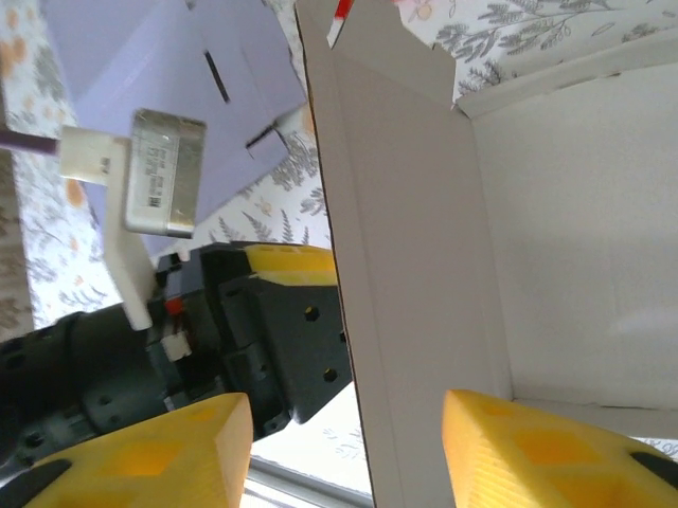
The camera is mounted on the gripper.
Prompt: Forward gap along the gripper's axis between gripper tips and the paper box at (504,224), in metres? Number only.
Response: 0.176

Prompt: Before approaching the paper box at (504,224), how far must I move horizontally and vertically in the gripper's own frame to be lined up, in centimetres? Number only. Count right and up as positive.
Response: 10.4, -2.3

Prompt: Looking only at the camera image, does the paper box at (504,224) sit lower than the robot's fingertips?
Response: no

